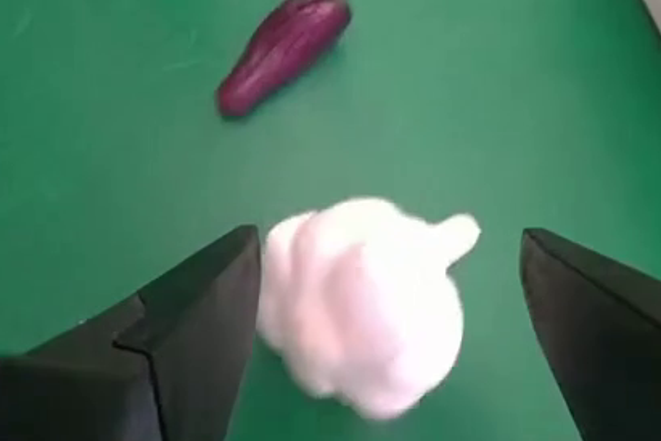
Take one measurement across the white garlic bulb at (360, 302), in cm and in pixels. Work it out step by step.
Physical size ≈ 5.2 cm
Edges: (344, 403), (378, 198)
Size in pixels = √((378 − 344)² + (403 − 198)²) = 208 px
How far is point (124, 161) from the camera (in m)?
0.18
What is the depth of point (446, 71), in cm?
20.4
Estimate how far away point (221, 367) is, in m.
0.08
